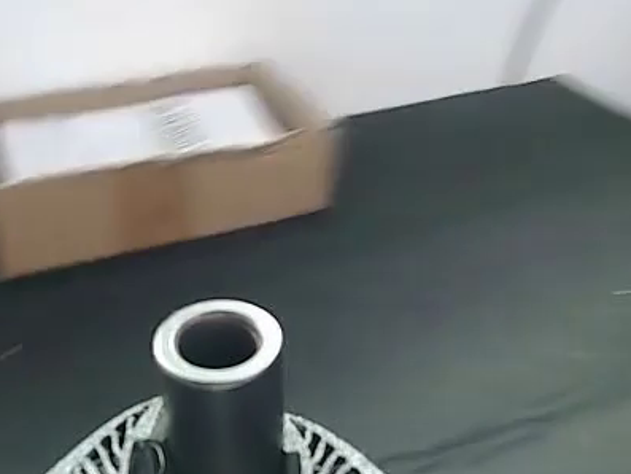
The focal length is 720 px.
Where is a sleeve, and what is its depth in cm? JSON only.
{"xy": [220, 398], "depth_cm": 10.5}
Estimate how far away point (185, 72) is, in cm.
44.8
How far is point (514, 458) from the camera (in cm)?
26.8
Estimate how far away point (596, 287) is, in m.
0.35
